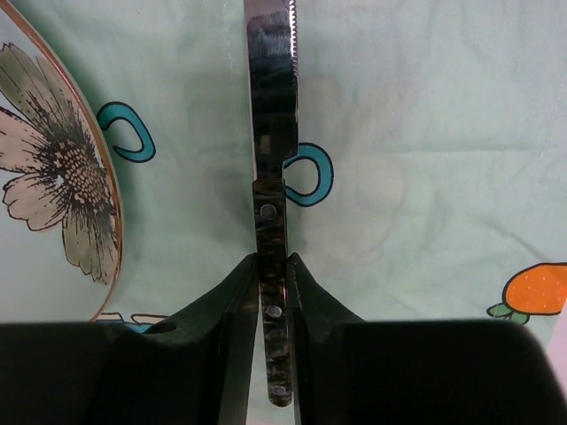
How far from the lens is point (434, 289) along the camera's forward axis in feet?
0.54

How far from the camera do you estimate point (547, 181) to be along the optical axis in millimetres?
136

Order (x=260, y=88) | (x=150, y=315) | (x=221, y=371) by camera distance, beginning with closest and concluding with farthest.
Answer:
1. (x=221, y=371)
2. (x=260, y=88)
3. (x=150, y=315)

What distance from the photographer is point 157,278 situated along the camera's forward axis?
0.18 m

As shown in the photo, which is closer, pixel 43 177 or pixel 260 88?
pixel 260 88

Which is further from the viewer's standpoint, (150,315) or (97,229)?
(150,315)

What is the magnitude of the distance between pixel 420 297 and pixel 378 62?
0.354ft

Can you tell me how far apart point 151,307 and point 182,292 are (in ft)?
0.07

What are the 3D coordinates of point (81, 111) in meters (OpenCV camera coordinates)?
(-0.071, -0.036, 0.121)

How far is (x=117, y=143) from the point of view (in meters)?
0.14

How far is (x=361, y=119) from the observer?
13.2 centimetres

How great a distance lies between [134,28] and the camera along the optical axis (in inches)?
4.89

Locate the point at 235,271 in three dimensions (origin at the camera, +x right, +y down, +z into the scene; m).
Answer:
(-0.017, 0.019, 0.121)

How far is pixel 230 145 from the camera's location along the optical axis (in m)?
0.14

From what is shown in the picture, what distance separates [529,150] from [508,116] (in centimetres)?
1.7

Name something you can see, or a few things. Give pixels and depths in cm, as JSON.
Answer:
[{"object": "plate", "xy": [53, 177], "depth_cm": 15.0}, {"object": "placemat", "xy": [425, 133], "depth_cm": 13.2}, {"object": "serrated knife", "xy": [270, 88], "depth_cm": 11.1}]

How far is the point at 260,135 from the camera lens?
117 millimetres

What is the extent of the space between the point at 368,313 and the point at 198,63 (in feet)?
0.45
